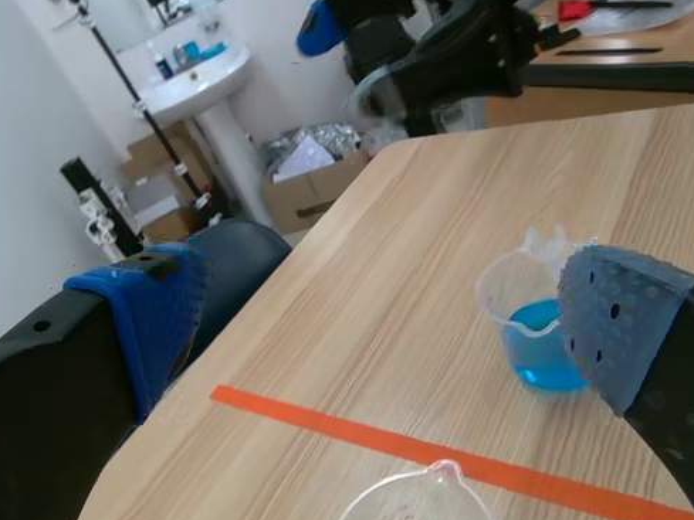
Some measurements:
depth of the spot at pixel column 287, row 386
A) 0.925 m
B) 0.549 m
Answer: B
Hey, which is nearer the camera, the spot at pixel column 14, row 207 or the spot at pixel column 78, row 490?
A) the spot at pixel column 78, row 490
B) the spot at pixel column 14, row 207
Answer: A
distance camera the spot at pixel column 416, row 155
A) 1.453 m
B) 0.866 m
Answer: B
